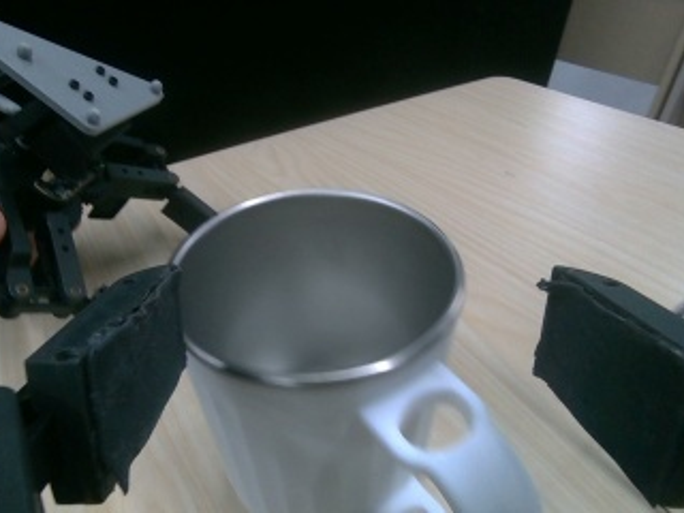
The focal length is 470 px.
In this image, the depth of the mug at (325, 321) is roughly 187 mm.
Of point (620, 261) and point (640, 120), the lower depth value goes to point (620, 261).
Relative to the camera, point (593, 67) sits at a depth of 1618 mm.
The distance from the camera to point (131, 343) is 71 mm.
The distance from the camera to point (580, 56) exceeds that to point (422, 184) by 1265 mm.
